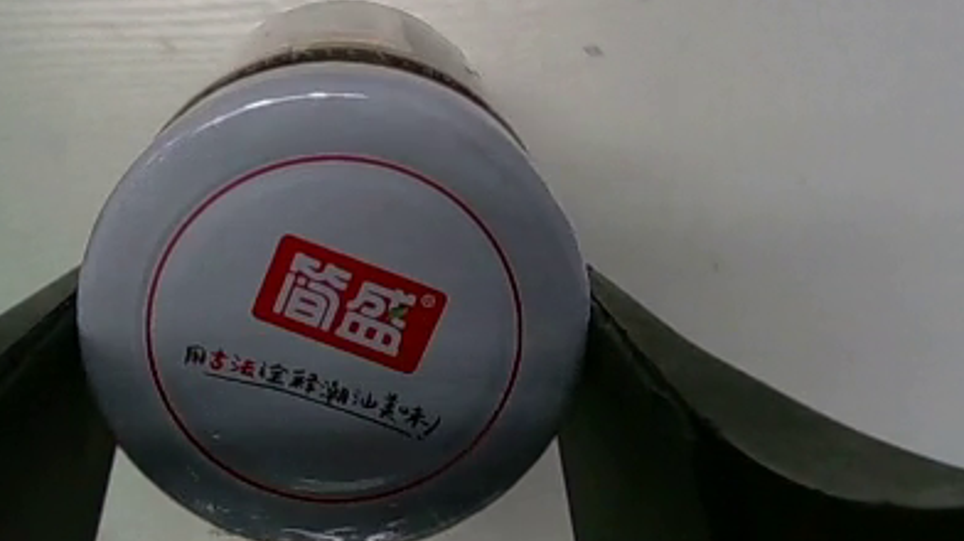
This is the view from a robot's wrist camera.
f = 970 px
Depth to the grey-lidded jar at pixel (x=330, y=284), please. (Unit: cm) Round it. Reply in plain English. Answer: It's roughly 11 centimetres from the lens.
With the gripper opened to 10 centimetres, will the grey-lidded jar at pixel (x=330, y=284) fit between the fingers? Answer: Yes
